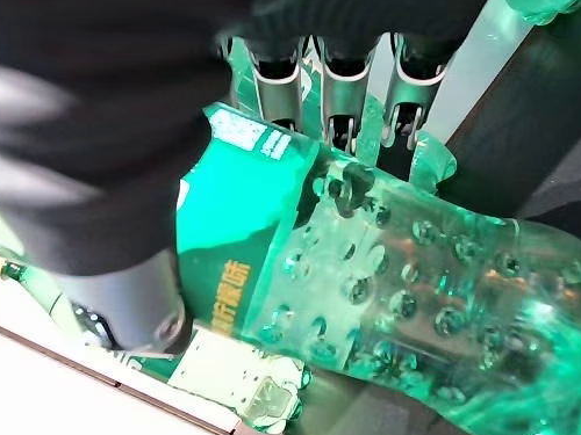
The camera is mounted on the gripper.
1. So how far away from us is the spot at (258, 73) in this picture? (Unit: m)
It's about 0.135 metres away.
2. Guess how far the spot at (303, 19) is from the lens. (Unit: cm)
Looks like 7.2 centimetres.
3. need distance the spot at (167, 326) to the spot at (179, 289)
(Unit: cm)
Straight line: 1.0 centimetres.
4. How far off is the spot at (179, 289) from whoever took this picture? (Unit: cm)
About 8.6 centimetres.
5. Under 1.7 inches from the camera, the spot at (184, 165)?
No.
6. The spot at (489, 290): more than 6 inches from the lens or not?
No.
